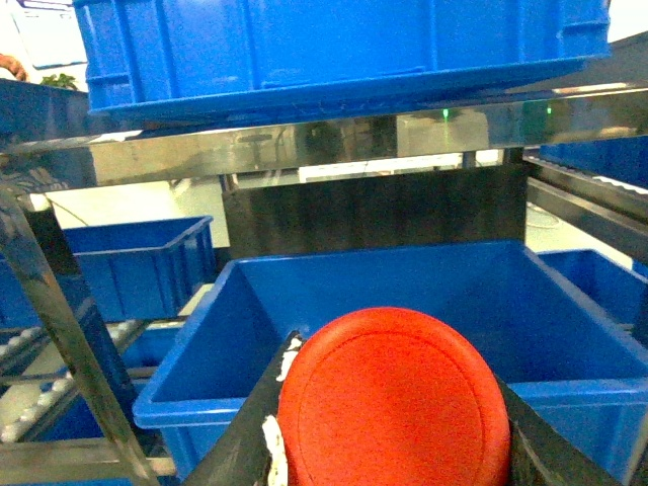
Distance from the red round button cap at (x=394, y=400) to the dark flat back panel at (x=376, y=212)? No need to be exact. 57 centimeters
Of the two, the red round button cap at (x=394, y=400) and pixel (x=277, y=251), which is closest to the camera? The red round button cap at (x=394, y=400)
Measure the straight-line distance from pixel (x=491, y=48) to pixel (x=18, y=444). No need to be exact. 74 centimeters
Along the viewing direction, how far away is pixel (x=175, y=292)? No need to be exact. 89 centimeters
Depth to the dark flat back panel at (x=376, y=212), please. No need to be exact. 62 centimeters
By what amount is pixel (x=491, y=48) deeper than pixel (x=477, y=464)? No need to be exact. 23 centimeters
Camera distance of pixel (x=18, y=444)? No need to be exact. 57 centimeters
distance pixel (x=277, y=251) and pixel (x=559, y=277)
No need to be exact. 40 centimeters
